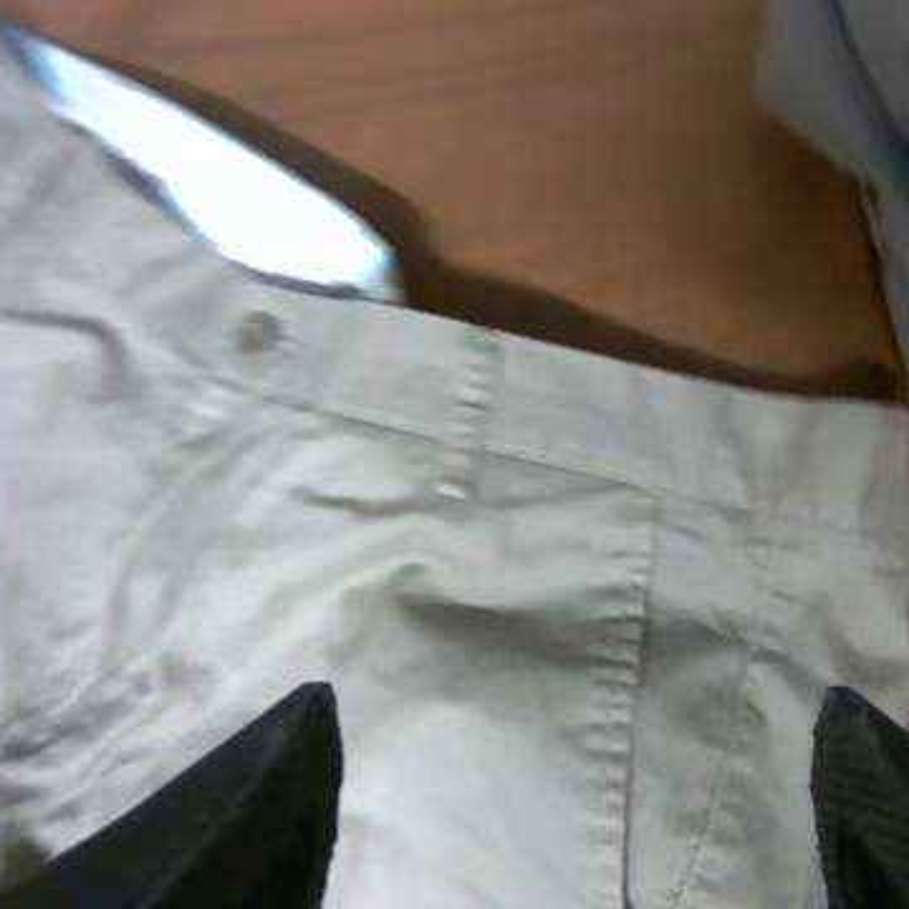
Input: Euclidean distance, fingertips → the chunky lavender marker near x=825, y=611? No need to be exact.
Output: Can't see any chunky lavender marker
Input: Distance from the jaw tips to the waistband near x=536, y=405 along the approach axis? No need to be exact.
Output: 19cm
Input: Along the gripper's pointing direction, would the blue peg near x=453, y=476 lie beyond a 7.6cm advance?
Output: Not in frame
